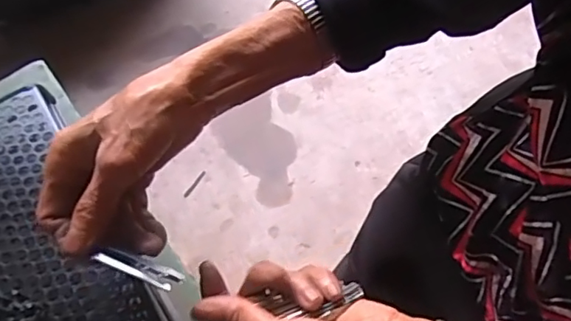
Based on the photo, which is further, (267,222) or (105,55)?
(105,55)

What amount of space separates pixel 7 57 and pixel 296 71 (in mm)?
1291

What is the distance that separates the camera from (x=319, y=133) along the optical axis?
4.036 ft

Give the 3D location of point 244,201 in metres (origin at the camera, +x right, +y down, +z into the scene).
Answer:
(-0.083, 0.083, 1.163)

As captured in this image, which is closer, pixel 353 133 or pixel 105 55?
pixel 353 133

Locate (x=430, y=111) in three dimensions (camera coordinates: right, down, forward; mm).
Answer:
(335, -112, 1214)

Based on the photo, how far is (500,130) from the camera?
1.359 feet

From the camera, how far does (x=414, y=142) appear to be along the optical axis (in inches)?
45.88

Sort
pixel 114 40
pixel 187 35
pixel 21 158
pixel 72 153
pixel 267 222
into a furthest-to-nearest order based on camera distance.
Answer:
pixel 114 40 → pixel 187 35 → pixel 267 222 → pixel 21 158 → pixel 72 153

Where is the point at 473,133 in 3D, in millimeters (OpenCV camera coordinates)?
(157, -22, 435)

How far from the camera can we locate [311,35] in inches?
16.07

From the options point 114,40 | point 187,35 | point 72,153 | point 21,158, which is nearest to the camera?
point 72,153

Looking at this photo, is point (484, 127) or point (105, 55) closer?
point (484, 127)

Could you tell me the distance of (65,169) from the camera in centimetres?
35.6

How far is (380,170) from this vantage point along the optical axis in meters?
1.169

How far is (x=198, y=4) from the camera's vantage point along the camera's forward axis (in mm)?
1645

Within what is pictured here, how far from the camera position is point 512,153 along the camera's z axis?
385mm

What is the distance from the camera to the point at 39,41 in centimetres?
148.8

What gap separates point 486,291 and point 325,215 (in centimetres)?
75.1

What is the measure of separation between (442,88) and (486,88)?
101 mm

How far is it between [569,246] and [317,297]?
0.552 ft

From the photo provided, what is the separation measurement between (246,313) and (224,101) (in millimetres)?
143

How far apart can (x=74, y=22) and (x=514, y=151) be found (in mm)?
1392
